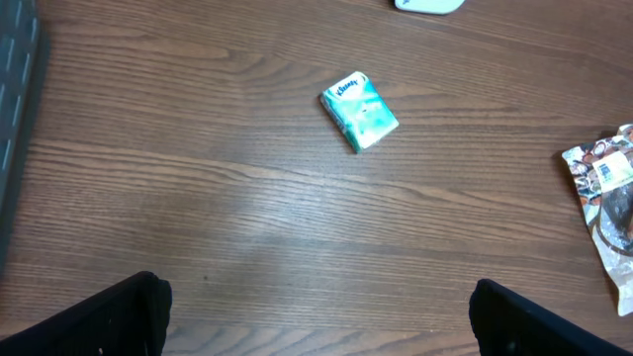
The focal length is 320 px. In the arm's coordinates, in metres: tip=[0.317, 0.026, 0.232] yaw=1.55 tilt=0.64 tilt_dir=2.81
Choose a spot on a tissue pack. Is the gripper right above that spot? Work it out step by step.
Tissue pack: pixel (358, 111)
Going straight down, the gripper lands at: (264, 246)
Offset right in the picture ≈ 0.092 m
Offset up in the picture ≈ 0.140 m
Picture right, in the arm's axes = (cos(yaw), sin(yaw)) = (cos(1.55), sin(1.55)) = (0.021, 1.000)
Picture up, in the arm's axes = (-sin(yaw), cos(yaw)) = (-1.000, 0.021)
Move = offset right × picture right + offset up × picture up = 0.092 × (0.021, 1.000) + 0.140 × (-1.000, 0.021) = (-0.138, 0.095) m
Target = tip + move = (0.317, 0.026) + (-0.138, 0.095) = (0.179, 0.121) m
Length of the move = √((-0.138)² + 0.095²) = 0.168 m
Lined up (within 0.02 m)? 0.168 ≥ 0.02, so no
